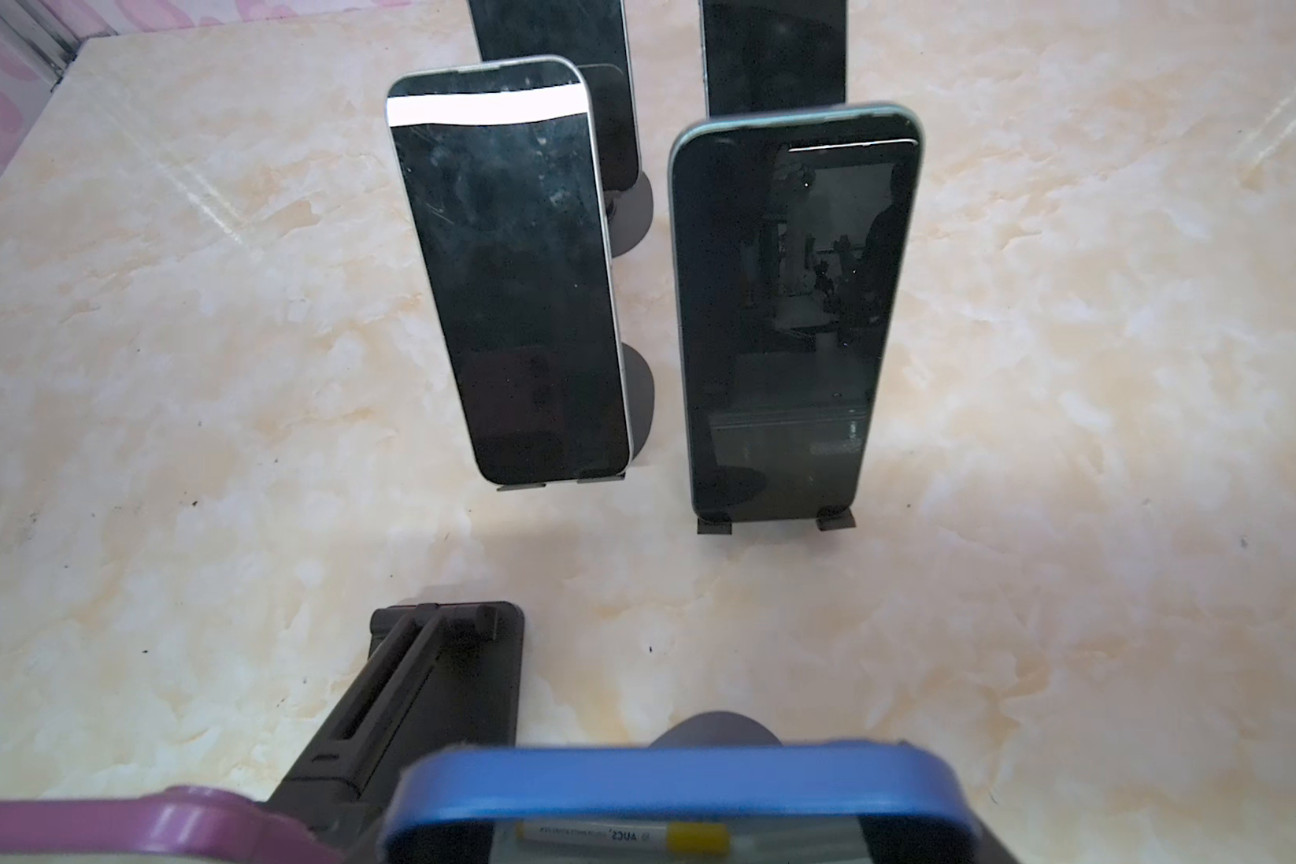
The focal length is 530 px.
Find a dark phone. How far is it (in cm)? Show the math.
Location: (774, 44)
Endpoints: (704, 58), (846, 58)
Apparent span = 846 - 704 = 142 px
True span ≈ 7.0 cm
Depth = focal length · true span / apparent span = 530 · 7.0 / 142 = 26.1 cm
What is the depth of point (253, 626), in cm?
26.2
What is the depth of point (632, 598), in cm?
25.0
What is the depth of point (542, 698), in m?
0.24
